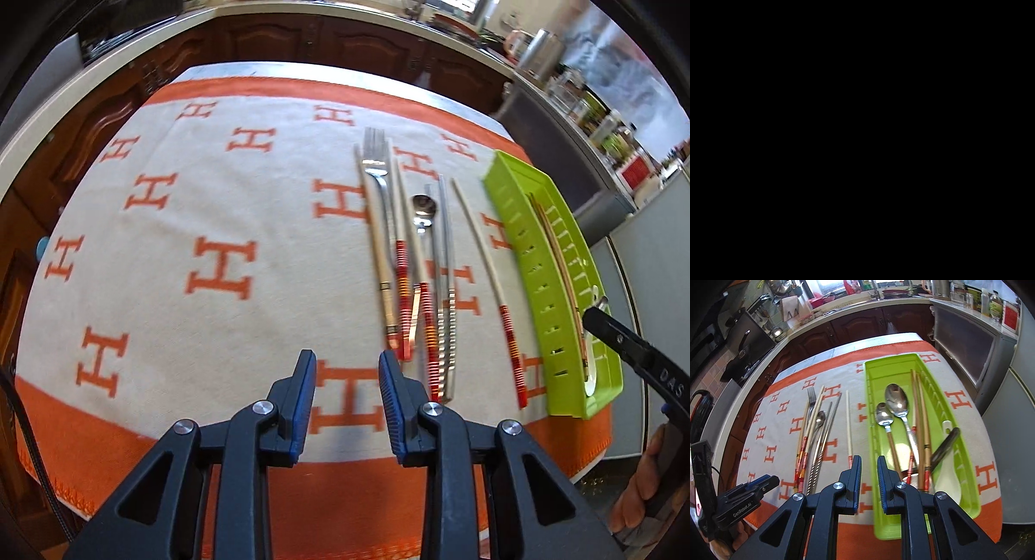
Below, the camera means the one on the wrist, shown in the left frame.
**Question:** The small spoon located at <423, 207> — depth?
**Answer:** 21.6cm

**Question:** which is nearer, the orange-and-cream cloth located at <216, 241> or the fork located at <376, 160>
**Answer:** the orange-and-cream cloth

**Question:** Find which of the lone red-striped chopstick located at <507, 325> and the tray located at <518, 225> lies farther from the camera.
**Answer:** the tray

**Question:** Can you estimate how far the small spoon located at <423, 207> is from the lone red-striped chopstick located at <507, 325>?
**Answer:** 12.5cm

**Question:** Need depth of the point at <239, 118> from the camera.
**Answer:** 23.7cm

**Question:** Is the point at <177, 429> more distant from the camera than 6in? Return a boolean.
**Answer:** false

